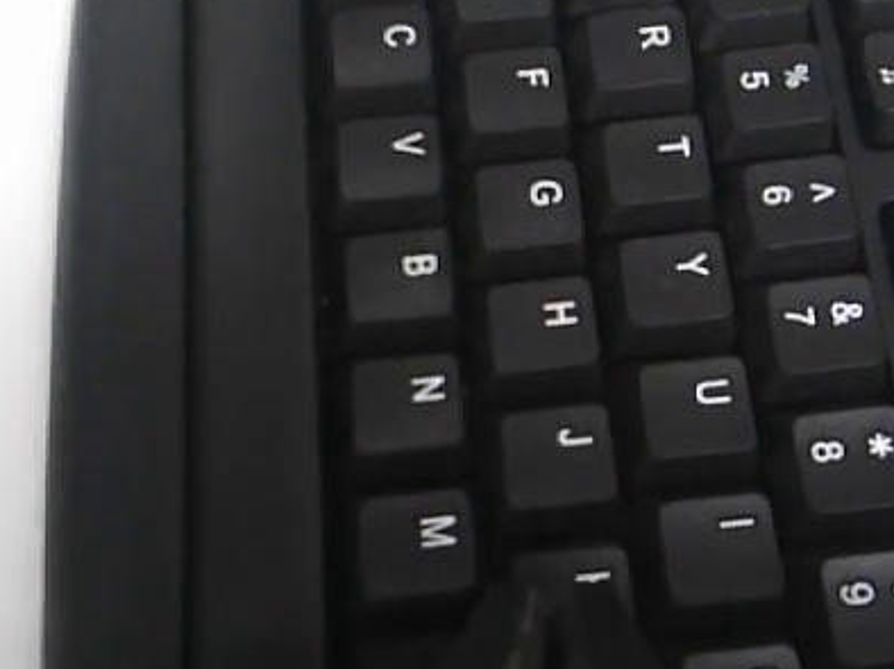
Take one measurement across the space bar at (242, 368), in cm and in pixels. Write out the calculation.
Real span: about 1.7 cm
Edge pixels: (194, 368), (316, 368)
Span in the image = 316 - 194 = 122 px
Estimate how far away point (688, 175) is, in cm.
15.7
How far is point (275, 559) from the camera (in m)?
0.141
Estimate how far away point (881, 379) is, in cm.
14.8
